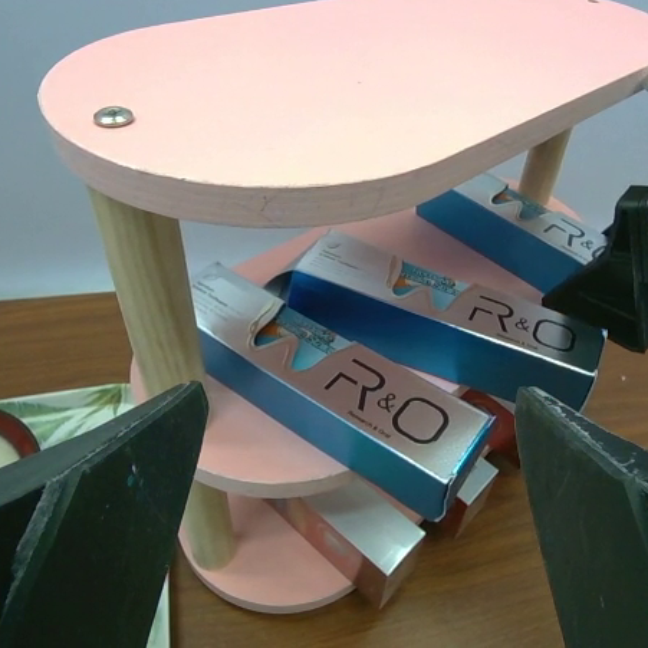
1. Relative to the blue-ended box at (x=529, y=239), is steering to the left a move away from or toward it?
away from
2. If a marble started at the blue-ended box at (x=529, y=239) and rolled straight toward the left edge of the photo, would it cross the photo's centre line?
yes
